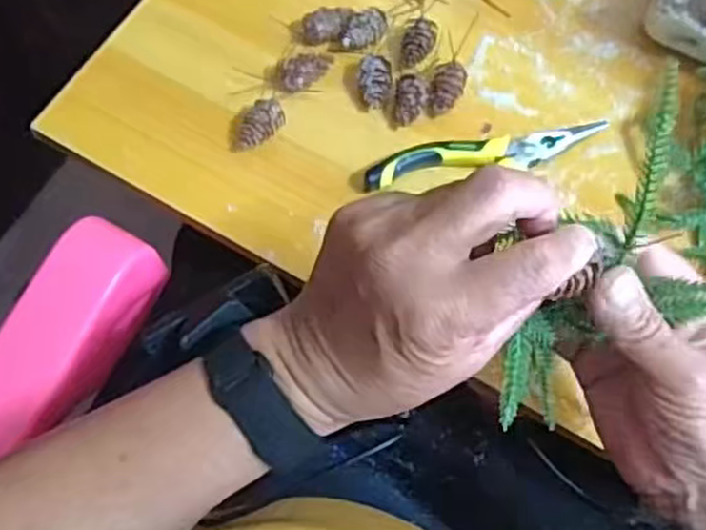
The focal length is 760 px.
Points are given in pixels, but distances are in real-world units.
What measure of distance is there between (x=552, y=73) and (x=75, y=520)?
40.3cm

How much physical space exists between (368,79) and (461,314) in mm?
256

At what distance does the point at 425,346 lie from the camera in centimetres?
28.2

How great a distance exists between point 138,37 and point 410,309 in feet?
1.071

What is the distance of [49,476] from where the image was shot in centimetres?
31.7

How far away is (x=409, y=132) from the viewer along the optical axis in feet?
1.629

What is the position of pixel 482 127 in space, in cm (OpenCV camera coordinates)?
(8.5, -9.0, 50.1)

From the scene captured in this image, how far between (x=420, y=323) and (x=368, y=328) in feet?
0.076

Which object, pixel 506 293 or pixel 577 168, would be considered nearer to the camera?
pixel 506 293

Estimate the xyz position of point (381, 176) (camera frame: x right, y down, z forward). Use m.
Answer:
(0.018, -0.054, 0.467)

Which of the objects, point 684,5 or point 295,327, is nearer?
point 295,327

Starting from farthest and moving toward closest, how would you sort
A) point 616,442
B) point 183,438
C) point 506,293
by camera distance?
point 616,442
point 183,438
point 506,293

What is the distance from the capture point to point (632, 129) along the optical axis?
50.7 cm

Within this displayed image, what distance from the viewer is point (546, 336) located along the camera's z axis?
1.134 ft

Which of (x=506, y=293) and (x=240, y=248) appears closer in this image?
(x=506, y=293)

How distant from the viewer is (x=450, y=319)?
276 millimetres

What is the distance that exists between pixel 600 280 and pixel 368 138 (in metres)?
0.221

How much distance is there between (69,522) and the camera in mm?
306

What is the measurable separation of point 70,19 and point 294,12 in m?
0.471

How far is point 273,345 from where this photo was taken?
0.321 m

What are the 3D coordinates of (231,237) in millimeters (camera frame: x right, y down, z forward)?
(-74, -16, 462)

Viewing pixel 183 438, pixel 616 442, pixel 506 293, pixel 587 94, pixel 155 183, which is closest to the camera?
pixel 506 293

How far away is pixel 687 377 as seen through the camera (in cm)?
31.4
